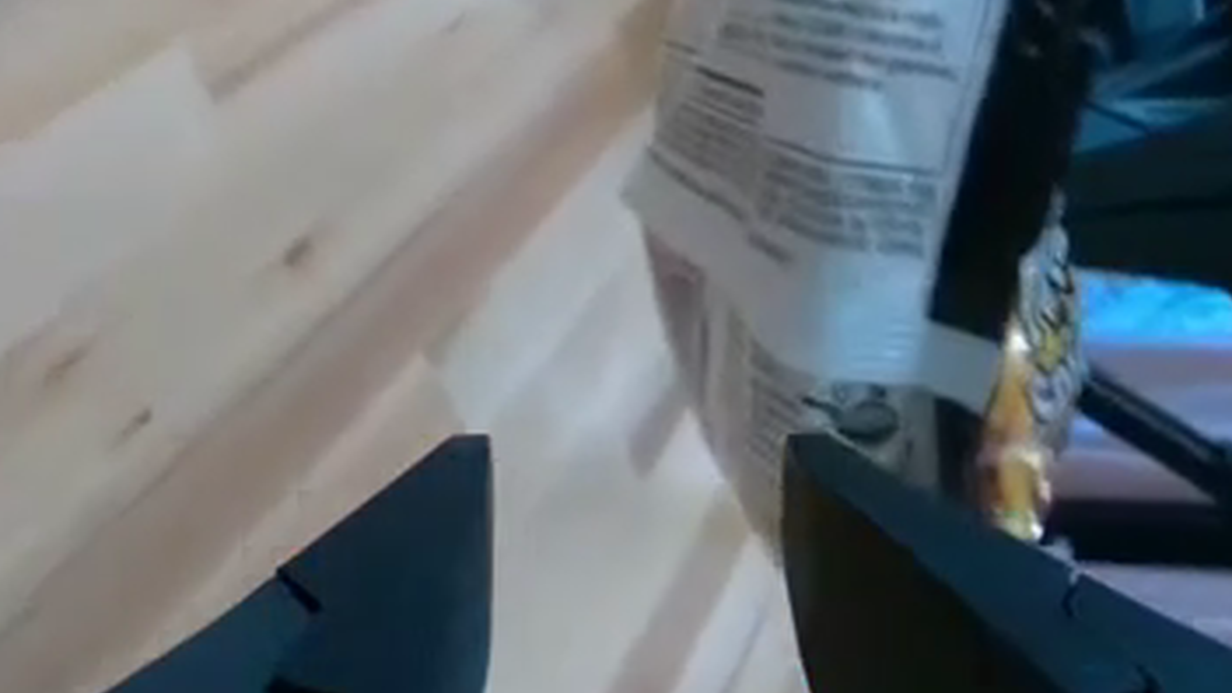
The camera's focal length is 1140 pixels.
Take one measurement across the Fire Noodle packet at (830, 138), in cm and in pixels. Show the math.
Physical size ≈ 5.1 cm
Opposite edges: (654, 123), (1062, 158)
Apparent size = √((1062 - 654)² + (158 - 123)²) = 409 px
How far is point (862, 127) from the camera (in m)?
0.124
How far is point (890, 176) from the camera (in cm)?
12.4
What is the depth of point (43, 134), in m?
0.296
